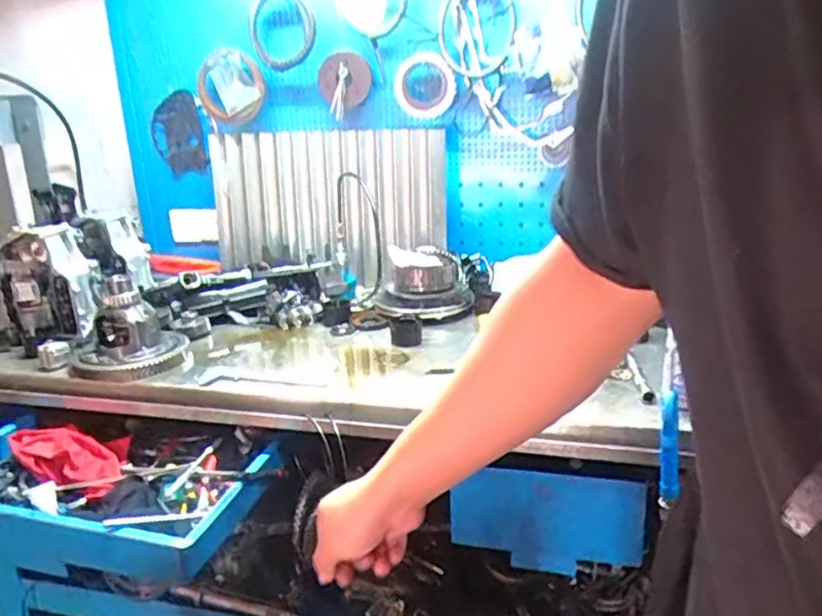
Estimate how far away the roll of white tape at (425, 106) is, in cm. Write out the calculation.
Opposite edges: (425, 51), (425, 120)
Actual span ~ 15.5 cm
Span in pixels = 120 - 51 = 69 px
Focal length ~ 660 px
Distance = focal length * actual span / span in pixels = 660 * 15.5 / 69 = 148.3 cm
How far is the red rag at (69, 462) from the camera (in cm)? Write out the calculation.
Opposite edges: (8, 438), (124, 463)
Actual span ~ 21.0 cm
Span in pixels = sqrt((124 - 8)**2 + (463 - 438)**2) = 119 px
Distance = focal length * actual span / span in pixels = 660 * 21.0 / 119 = 116.5 cm
